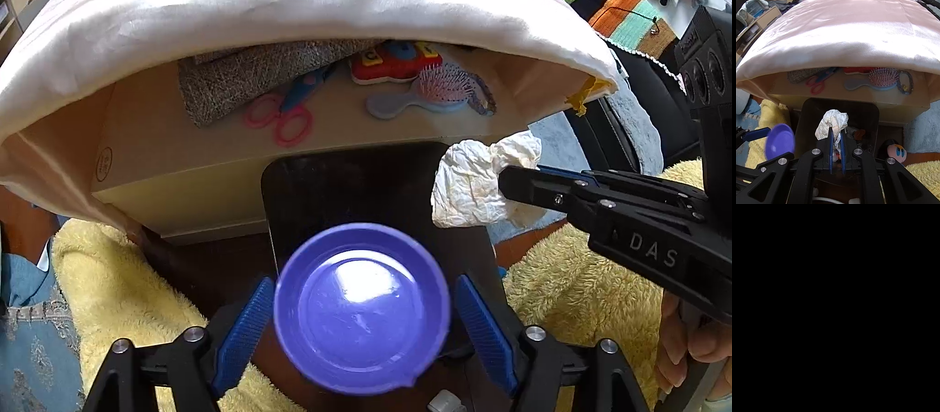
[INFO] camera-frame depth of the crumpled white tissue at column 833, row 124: 120 mm
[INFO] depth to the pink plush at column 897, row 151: 291 mm
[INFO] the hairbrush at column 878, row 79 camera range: 235 mm
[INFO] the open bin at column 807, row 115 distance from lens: 271 mm
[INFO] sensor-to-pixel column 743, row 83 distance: 225 mm
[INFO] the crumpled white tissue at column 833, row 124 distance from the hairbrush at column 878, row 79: 172 mm
